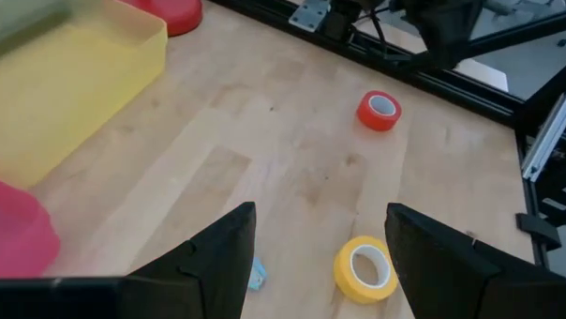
What distance separates pixel (475, 278) from the camera? Report lengths in inches. -> About 2.4 inches.
I'm checking: pixel (320, 278) further than 6 inches from the camera? -> Yes.
Please determine whether pixel (561, 178) is closer to the camera than pixel (94, 172). -> No.
Report the depth value at pixel (392, 75). Report lengths in inches. -> About 21.0 inches.
At what distance from the camera does pixel (475, 222) appear? Report lengths in inches. -> About 15.0 inches.
Range to pixel (496, 63)? Report lengths in inches. -> About 91.7 inches.
Pixel (94, 172) is how far from pixel (320, 278)? Report lengths in inches. -> About 10.3 inches.
